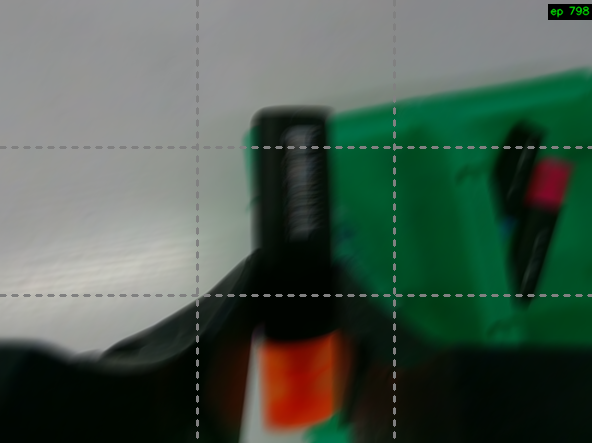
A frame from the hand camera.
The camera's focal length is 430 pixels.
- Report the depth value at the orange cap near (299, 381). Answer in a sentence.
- Its depth is about 14.1 cm.
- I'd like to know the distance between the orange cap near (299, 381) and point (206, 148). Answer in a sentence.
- It comes to 20.5 cm.
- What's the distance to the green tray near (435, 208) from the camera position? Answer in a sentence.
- It's 27.4 cm away.
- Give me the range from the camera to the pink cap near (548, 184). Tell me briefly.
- Close to 30.3 cm.
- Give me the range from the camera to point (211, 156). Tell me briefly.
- 30.6 cm from the camera.
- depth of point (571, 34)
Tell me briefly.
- Roughly 32.2 cm from the viewpoint.
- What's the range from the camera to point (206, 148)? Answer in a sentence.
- It's roughly 30.6 cm from the lens.
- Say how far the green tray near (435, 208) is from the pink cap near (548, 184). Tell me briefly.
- Estimated: 10.0 cm.
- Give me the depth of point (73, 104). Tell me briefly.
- About 30.1 cm.
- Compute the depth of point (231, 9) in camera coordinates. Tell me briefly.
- 30.8 cm or so.
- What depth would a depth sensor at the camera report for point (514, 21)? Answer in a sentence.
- I'd say 31.9 cm.
